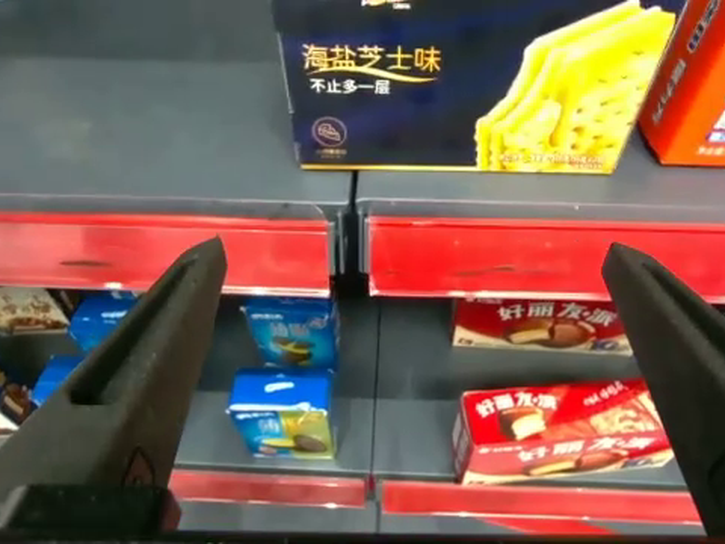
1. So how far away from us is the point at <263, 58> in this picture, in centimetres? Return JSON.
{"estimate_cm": 32.3}
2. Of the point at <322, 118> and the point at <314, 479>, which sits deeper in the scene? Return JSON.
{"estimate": "point at <314, 479>"}
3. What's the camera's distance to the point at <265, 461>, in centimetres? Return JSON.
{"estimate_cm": 54.2}
